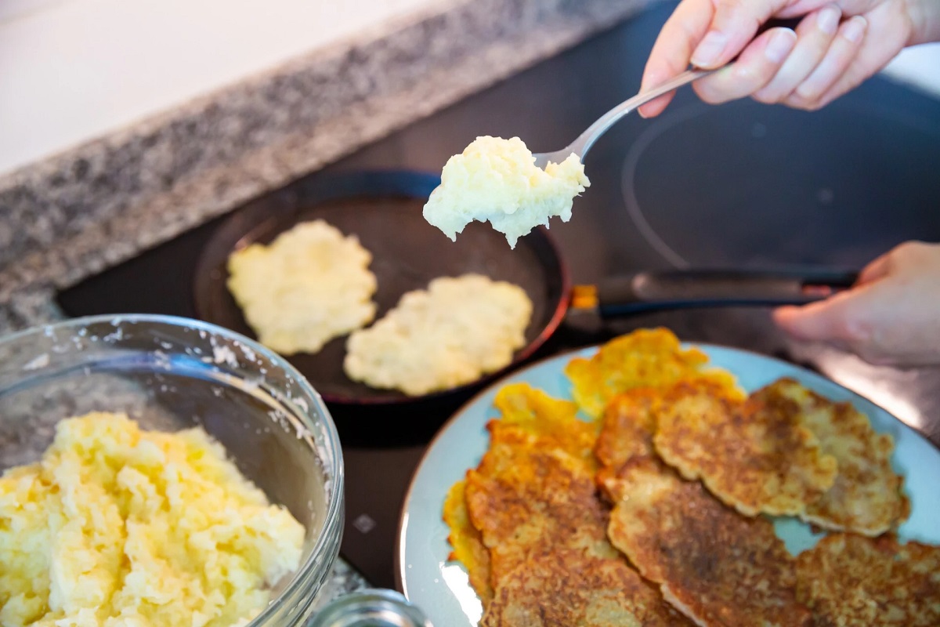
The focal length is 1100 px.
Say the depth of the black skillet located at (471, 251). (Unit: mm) 660 mm
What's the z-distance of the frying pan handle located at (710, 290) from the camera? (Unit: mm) 584 mm
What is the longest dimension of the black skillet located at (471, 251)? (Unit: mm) 376 mm
